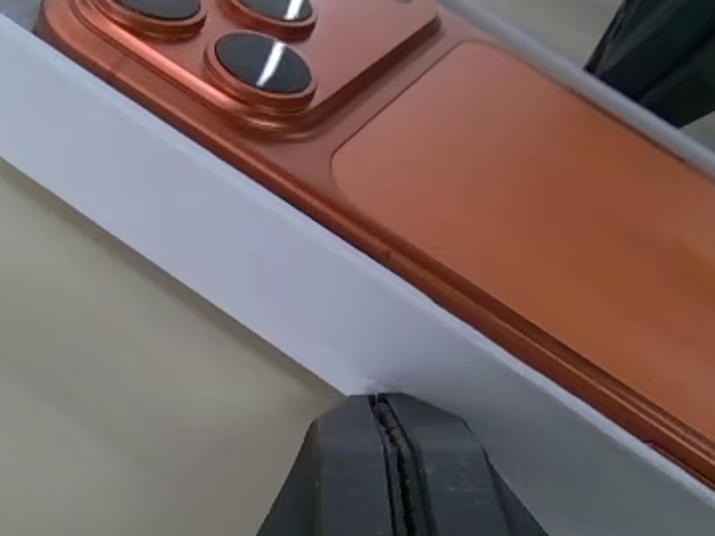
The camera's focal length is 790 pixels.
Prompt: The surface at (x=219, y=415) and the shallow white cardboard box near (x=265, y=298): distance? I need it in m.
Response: approx. 0.016 meters

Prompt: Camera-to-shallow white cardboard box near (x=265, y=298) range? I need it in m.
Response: approx. 0.098 meters

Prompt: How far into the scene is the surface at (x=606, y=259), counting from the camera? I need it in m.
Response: approx. 0.116 meters

